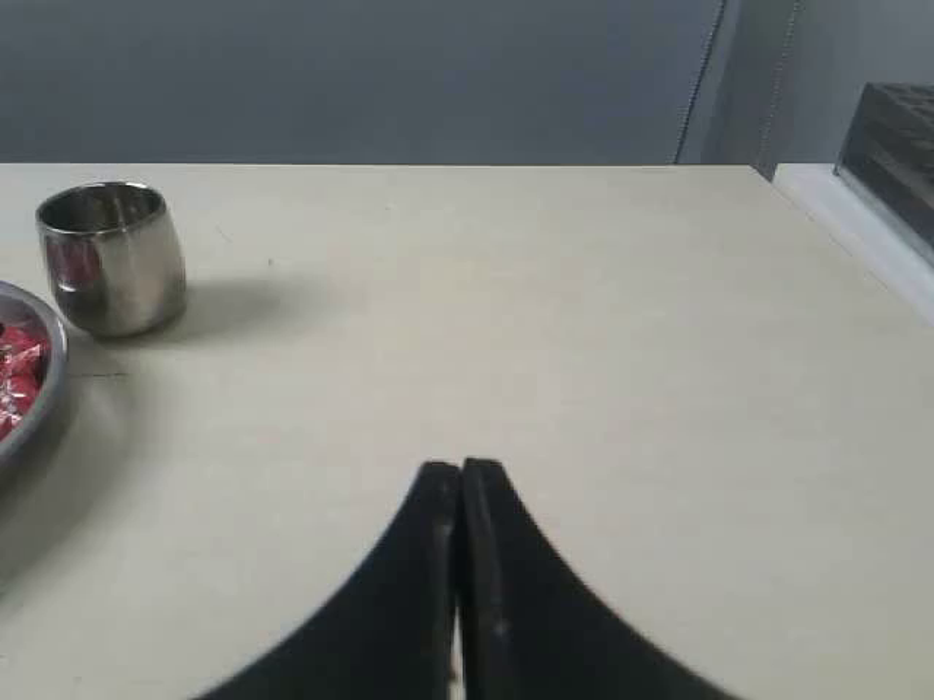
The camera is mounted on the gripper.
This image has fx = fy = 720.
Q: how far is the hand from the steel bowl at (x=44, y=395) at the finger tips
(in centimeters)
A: Around 28.5 centimeters
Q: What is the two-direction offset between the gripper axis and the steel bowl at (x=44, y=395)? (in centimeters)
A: Left: 18.9 centimeters, down: 7.7 centimeters
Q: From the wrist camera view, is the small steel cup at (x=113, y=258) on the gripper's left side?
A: Yep
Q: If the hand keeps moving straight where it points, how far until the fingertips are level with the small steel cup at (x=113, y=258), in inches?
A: Around 11.3 inches
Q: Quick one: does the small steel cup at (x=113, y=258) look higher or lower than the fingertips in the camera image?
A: Higher
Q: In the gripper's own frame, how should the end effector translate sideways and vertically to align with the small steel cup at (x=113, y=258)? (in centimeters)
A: Left: 19.0 centimeters, down: 3.6 centimeters
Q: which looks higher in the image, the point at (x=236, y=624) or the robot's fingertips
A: The robot's fingertips
